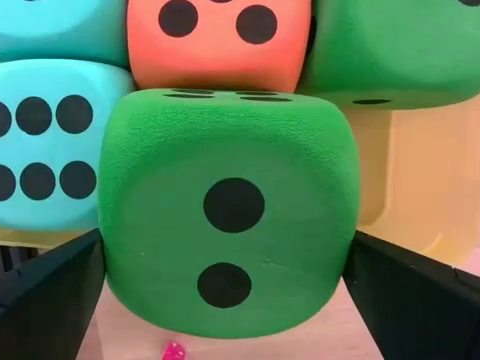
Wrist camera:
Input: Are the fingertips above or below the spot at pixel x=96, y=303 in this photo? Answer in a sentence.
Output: The fingertips appear above the spot at pixel x=96, y=303 in the photo.
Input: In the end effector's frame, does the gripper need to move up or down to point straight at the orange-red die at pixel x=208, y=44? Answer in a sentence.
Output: It's up.
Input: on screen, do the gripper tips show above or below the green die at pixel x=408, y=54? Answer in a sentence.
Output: In the shot, the gripper tips are below the green die at pixel x=408, y=54.
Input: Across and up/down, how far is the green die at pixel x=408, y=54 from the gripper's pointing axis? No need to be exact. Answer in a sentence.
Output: You'd move 72 mm right and 60 mm up.
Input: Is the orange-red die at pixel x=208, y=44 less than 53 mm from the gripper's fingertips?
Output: No
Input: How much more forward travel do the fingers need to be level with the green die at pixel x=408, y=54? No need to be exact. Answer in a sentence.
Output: That'd be 37 mm.
